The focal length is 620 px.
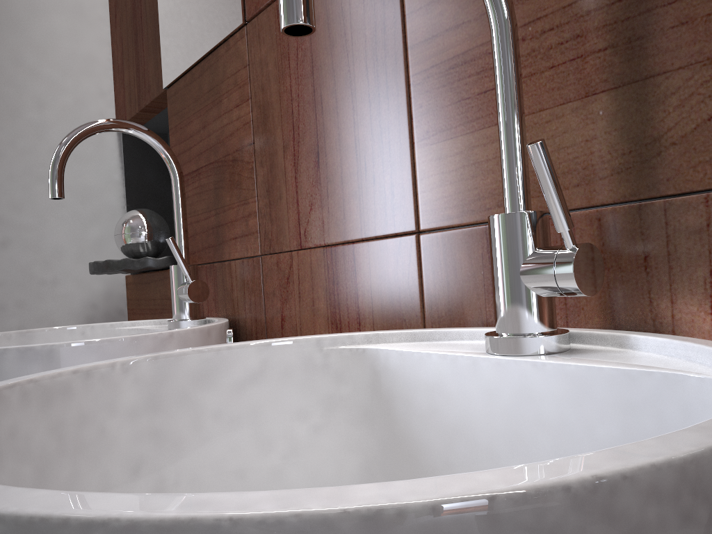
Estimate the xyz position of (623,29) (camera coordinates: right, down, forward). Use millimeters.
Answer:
(179, -159, 413)

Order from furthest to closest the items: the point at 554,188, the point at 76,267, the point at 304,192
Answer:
the point at 76,267
the point at 304,192
the point at 554,188

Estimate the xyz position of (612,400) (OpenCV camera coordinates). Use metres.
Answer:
(0.14, 0.07, 0.34)

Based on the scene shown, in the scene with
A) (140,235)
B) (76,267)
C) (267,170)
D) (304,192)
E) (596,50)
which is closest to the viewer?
(596,50)

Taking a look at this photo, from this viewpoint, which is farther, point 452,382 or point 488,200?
point 488,200

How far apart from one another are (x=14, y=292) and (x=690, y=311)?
1.21m

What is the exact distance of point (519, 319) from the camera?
410mm

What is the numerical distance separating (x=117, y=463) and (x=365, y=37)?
0.46 m

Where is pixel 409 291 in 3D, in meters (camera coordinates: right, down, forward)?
(0.05, 0.02, 0.60)

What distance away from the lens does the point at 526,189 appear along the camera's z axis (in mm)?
423

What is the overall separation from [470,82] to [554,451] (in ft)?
1.01

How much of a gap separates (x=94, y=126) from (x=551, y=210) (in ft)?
2.31

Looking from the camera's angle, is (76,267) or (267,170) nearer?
(267,170)

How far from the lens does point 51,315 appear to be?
1252 mm

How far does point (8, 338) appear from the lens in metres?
0.96

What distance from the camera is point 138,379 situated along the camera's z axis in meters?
0.45

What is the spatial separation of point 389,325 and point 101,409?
29 centimetres

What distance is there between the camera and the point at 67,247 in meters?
1.28

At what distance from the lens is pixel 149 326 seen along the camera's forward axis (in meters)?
1.03

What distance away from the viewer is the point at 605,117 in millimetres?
425

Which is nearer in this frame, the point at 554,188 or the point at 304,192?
the point at 554,188

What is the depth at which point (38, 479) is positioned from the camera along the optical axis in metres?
0.37
